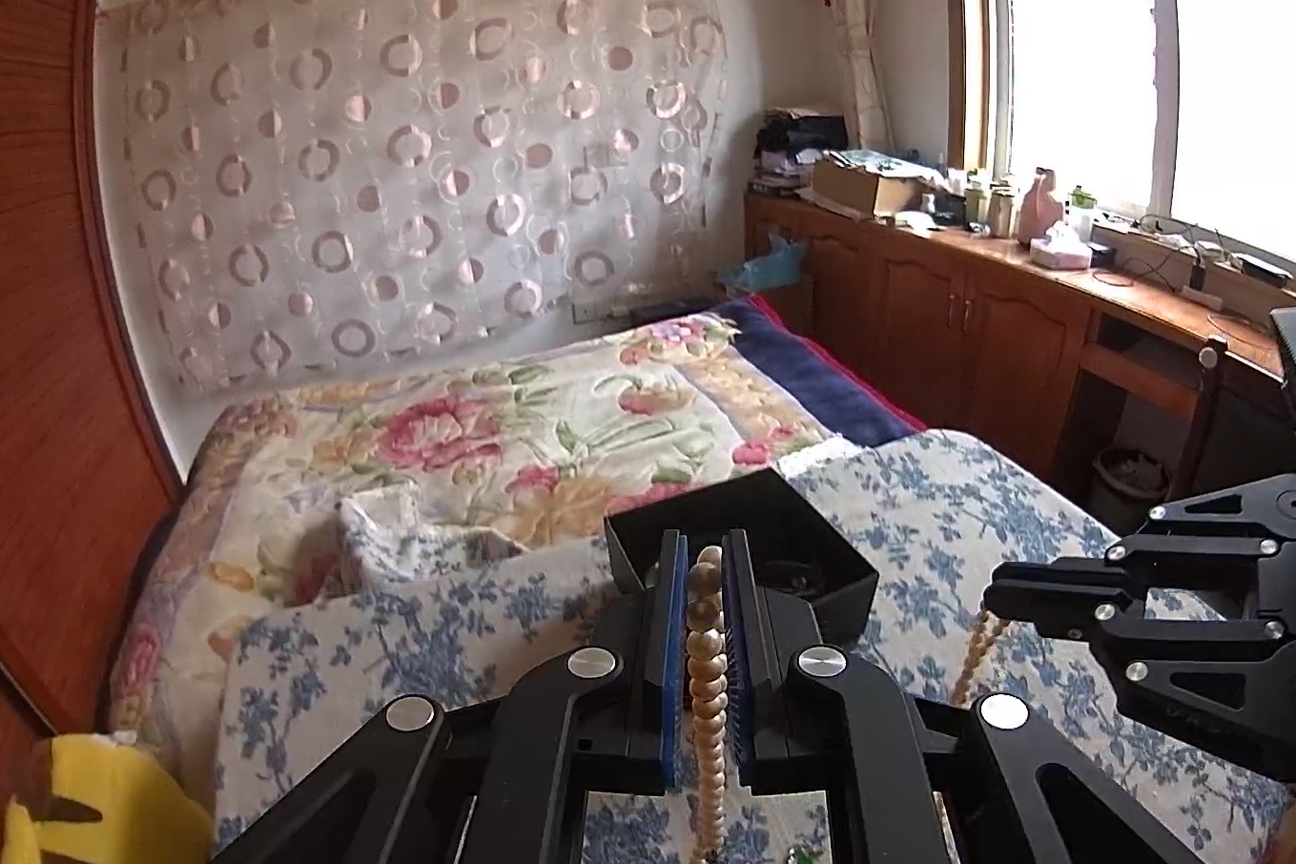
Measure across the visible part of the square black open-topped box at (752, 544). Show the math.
Actual size ≈ 16.6 cm
Edge pixels: (623, 512), (877, 575)
Size in pixels = √((877 − 623)² + (575 − 512)²) = 262 px
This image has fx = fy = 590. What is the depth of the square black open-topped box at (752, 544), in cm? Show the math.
Depth = focal length × actual size / size in pixels = 590 × 16.6 / 262 = 37.4 cm
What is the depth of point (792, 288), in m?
2.02
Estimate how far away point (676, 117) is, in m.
2.02
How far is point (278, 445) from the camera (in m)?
1.00
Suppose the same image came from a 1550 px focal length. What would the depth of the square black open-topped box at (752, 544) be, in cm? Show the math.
Depth = focal length × actual size / size in pixels = 1550 × 16.6 / 262 = 98.2 cm
